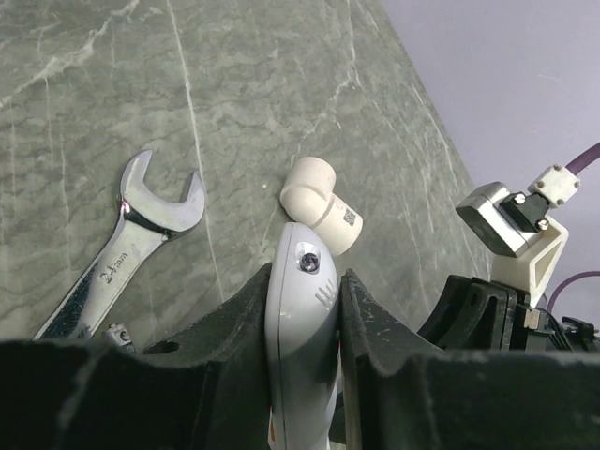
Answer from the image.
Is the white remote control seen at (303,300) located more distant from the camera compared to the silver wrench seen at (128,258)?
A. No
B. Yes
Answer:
A.
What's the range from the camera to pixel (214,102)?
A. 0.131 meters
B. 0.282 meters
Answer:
B.
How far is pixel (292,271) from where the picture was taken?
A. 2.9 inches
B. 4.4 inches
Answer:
B.
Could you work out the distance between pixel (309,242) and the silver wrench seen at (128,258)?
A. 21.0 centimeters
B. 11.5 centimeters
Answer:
B.
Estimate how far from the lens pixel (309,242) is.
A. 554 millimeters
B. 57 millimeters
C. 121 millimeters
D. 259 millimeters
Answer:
C.
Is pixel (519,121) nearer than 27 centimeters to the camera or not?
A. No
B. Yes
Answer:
A.
